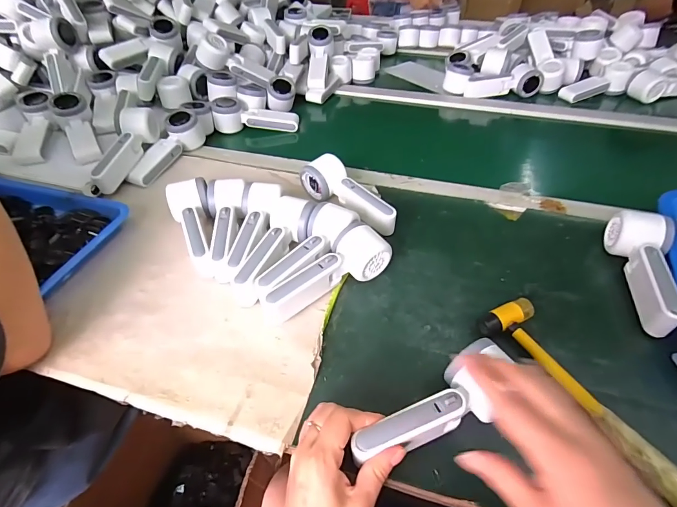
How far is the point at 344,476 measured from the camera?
28.1 centimetres

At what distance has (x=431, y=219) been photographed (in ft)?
1.825

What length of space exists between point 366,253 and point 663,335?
330 millimetres

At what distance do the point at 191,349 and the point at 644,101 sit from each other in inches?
40.14

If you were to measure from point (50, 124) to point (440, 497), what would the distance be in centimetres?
82.2

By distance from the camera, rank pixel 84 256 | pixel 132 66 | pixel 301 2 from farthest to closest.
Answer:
pixel 301 2 > pixel 132 66 > pixel 84 256

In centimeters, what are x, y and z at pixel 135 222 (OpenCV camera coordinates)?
(-30.3, -4.7, 55.7)

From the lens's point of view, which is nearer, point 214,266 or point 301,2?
point 214,266

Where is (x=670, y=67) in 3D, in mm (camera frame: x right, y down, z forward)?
(760, -426, 853)

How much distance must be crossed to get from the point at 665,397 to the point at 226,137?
2.593 ft

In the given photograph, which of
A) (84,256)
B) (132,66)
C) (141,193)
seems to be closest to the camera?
(84,256)

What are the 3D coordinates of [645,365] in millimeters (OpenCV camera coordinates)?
(317, 116, 387)

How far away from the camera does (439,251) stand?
0.508 metres

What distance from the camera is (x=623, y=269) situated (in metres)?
0.468

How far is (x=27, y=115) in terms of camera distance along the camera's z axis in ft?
2.185

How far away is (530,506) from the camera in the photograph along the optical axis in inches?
8.75

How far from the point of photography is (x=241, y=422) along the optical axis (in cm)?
35.2

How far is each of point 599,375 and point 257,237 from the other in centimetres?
41.0

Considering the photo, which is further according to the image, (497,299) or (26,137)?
(26,137)

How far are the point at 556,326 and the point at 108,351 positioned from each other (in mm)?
499

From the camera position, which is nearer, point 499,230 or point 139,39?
point 499,230

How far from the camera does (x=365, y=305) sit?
44.5 cm

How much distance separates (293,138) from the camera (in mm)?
781
